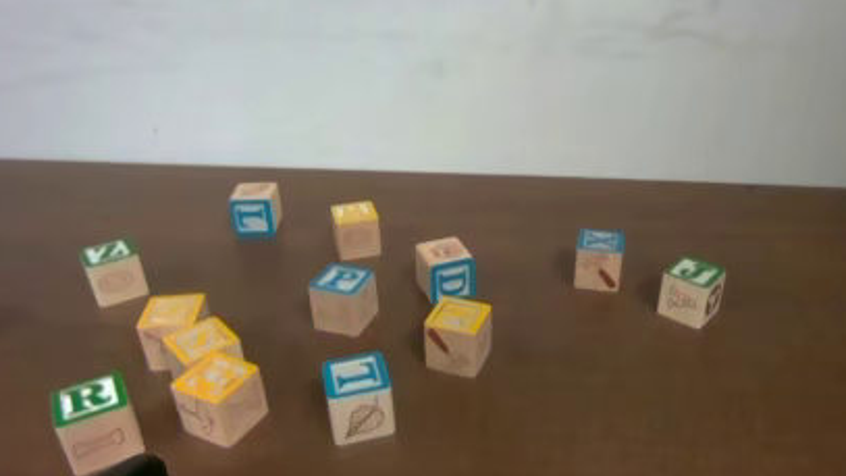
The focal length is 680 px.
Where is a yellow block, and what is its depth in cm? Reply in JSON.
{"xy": [460, 314], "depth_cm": 37.6}
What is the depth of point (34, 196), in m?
0.575
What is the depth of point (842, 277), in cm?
48.6
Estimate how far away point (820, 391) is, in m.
0.375
